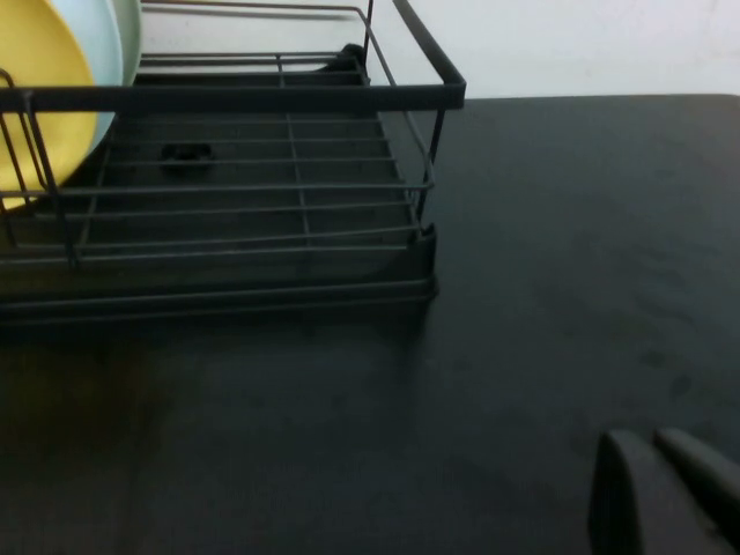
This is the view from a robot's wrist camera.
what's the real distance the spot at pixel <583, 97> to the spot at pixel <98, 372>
49.7cm
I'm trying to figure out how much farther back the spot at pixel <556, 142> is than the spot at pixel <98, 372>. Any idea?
22.9cm
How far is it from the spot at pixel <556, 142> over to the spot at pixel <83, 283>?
38.5cm
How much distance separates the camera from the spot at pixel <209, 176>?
47.1cm
